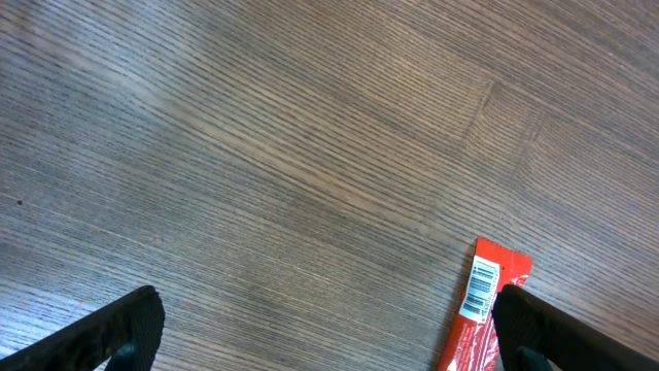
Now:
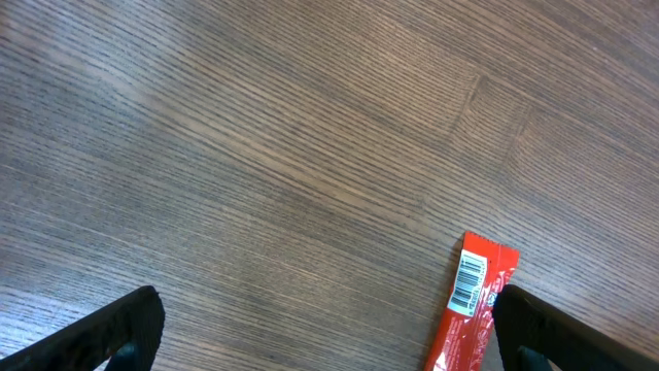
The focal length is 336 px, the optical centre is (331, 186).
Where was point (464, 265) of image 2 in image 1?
[477, 271]
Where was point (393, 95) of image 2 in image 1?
[406, 100]
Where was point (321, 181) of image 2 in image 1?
[334, 186]
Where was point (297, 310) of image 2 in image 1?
[308, 314]
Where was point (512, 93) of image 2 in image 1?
[525, 99]
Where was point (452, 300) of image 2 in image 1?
[464, 306]
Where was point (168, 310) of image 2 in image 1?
[181, 311]
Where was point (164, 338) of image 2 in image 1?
[176, 339]
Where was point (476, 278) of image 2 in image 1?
[488, 285]
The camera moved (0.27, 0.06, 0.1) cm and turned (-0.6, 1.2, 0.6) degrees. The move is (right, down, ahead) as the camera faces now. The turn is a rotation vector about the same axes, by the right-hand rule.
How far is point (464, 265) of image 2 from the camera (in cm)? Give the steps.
Match in image 1: (477, 271)
Lens distortion: small
With the camera's turn undone = (477, 271) rotated by (0.6, -1.2, -0.6) degrees = (469, 265)
Parallax in x = 469 − 464 = 5 px, too small to triangulate
Depth by eye ≈ 18.0 cm
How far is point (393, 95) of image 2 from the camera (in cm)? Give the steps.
Match in image 1: (406, 100)
Lens distortion: small
With the camera's turn undone = (406, 100) rotated by (0.6, -1.2, -0.6) degrees = (398, 96)
Parallax in x = 398 − 393 = 5 px, too small to triangulate
Depth by eye ≈ 17.2 cm
